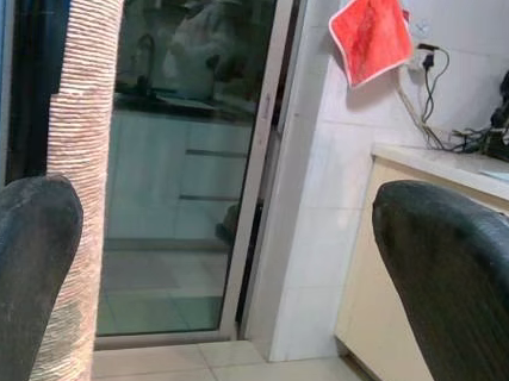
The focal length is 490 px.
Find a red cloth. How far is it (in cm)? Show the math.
Pixel: (368, 30)
Endpoints: (337, 42), (404, 18)
Apparent span = sqrt((404 - 337)^2 + (42 - 18)^2) = 71 px
True span: about 17.0 cm
Distance from the camera = focal length * true span / apparent span = 490 * 17.0 / 71 = 117.3 cm
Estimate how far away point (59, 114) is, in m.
0.148
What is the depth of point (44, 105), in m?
0.146
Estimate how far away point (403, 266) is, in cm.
9.0
